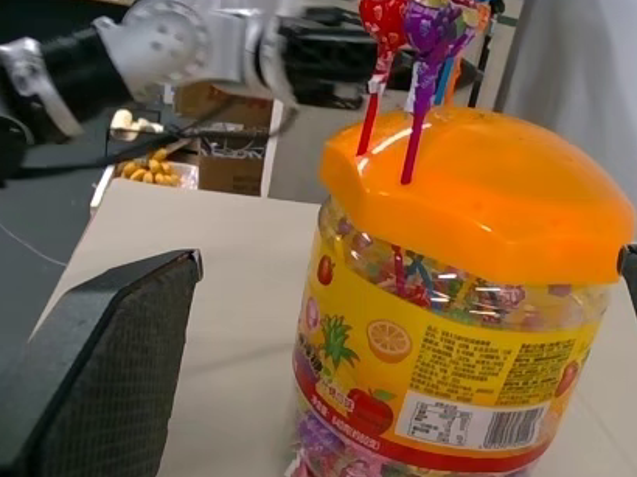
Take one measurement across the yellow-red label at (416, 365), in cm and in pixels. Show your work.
Physical size ≈ 12.6 cm
Opposite edges: (299, 328), (562, 413)
Size in pixels = √((562 - 299)² + (413 - 328)²) = 276 px
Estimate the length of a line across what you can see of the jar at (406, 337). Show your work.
Physical size ≈ 12.9 cm
Opposite edges: (299, 321), (583, 365)
Size in pixels = √((583 - 299)² + (365 - 321)²) = 287 px
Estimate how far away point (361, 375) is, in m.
0.26
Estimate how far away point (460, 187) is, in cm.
23.4
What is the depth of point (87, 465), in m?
0.06
